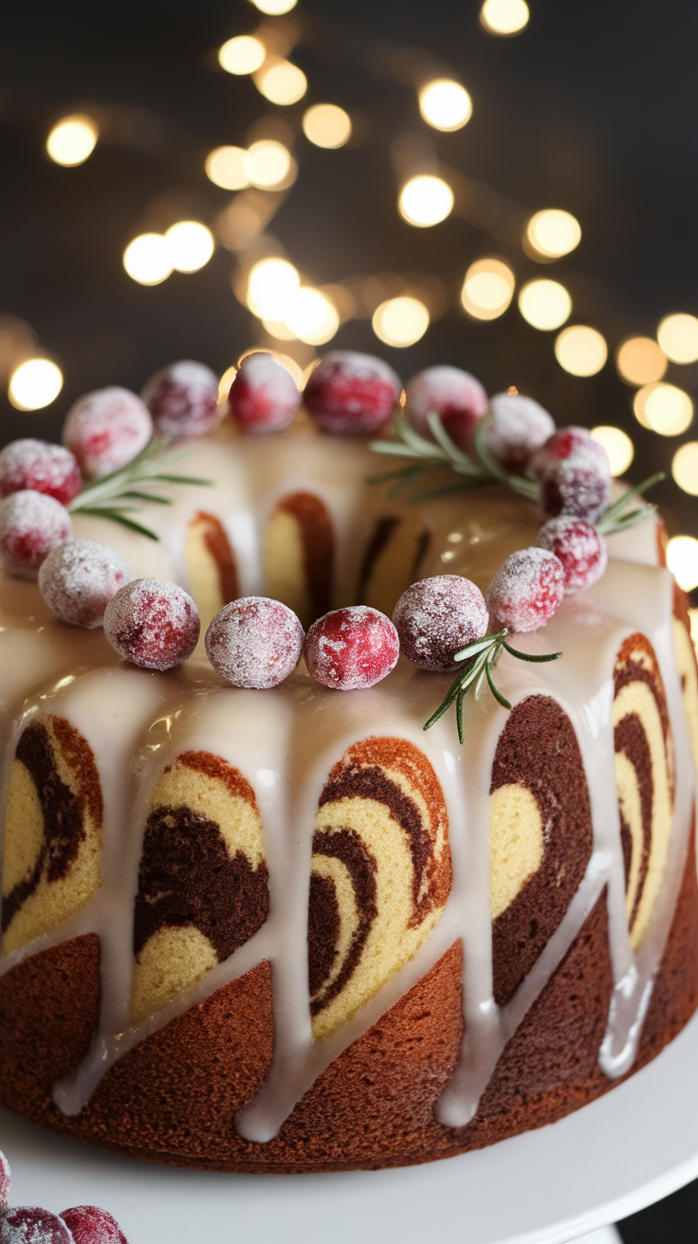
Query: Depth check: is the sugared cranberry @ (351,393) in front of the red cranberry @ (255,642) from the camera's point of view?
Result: No
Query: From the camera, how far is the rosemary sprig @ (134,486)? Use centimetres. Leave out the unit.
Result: 49.3
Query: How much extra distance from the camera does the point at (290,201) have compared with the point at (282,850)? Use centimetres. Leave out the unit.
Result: 28.6
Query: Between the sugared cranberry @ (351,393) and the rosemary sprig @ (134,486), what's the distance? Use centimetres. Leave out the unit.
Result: 6.1
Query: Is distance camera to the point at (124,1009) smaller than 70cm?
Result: Yes
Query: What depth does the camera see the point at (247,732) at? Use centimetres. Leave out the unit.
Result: 40.1
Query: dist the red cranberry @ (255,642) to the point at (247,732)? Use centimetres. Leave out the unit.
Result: 1.8
